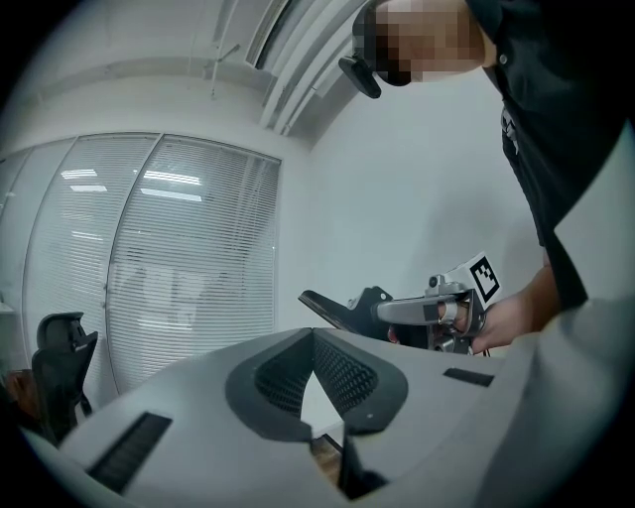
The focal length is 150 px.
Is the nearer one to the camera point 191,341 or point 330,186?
point 191,341

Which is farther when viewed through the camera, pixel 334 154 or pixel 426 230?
pixel 334 154

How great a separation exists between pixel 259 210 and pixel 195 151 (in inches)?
30.12

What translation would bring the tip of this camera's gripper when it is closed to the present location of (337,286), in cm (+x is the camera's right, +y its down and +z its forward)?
(11.0, 14.8, 78.8)

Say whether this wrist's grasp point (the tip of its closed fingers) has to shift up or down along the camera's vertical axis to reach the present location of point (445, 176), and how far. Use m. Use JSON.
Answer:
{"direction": "up", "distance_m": 0.363}

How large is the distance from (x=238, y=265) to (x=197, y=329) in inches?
19.14

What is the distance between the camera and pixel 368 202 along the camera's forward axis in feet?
2.541

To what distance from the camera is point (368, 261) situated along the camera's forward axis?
740 millimetres

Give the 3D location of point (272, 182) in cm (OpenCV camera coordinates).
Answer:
(-39.9, -61.9, 119.4)

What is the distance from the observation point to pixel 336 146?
1.082 m

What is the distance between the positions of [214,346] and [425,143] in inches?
62.57

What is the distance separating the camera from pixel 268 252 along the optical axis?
105.7 centimetres

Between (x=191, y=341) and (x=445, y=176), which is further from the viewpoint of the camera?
(x=191, y=341)

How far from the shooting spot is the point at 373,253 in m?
0.721

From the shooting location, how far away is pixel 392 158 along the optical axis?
663 millimetres

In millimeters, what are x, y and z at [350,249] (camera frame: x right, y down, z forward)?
(186, -23, 852)

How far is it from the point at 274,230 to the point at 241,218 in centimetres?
25.7

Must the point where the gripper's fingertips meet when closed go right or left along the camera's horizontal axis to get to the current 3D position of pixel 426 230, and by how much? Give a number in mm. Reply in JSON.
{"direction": "right", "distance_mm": 424}

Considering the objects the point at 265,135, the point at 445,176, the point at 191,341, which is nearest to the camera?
the point at 445,176

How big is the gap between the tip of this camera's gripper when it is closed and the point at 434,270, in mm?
570

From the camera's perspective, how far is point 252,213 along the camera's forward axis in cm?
105.0

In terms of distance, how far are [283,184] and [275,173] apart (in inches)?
5.62

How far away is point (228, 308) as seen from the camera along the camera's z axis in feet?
2.743

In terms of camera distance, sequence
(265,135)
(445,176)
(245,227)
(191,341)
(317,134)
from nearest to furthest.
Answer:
(445,176), (191,341), (245,227), (265,135), (317,134)

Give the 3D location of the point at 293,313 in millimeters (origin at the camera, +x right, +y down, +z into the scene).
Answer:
(-179, 423, 1011)

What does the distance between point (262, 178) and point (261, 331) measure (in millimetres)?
1198

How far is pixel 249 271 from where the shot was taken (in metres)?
0.959
